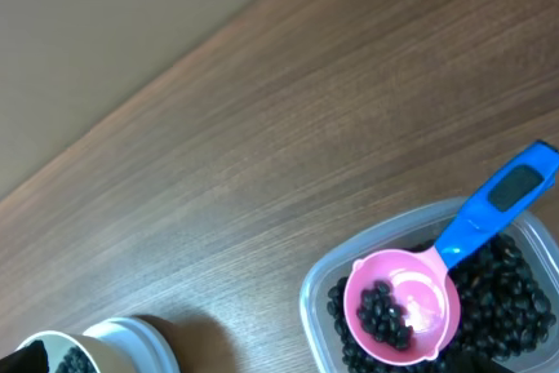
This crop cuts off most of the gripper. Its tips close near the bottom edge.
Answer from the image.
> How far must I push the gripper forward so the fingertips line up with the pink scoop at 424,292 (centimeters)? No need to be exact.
16 centimeters.
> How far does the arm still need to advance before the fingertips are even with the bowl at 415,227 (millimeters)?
171 millimeters.
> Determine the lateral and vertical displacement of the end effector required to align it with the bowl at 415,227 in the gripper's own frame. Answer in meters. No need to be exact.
Right by 0.10 meters, down by 0.05 meters.
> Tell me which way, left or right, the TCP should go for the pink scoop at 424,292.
Right.
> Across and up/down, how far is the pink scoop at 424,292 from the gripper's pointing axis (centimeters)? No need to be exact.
Right by 11 centimeters, down by 9 centimeters.
